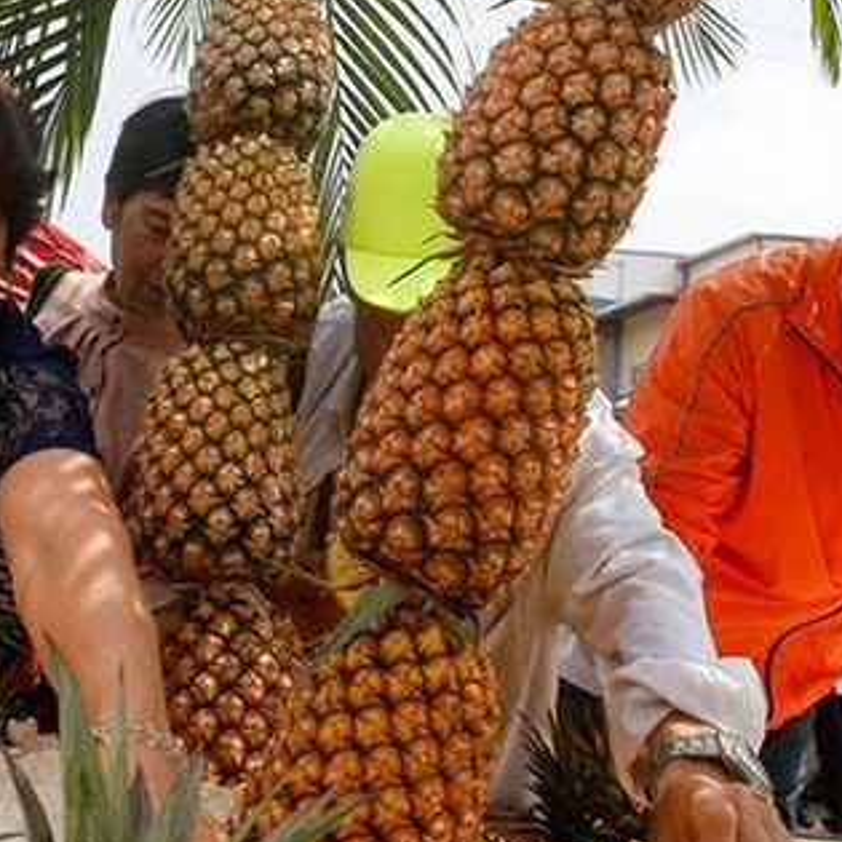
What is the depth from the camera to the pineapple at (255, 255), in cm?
147.3
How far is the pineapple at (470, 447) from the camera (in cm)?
108.9
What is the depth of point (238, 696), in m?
1.378
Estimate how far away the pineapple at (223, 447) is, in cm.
140.7
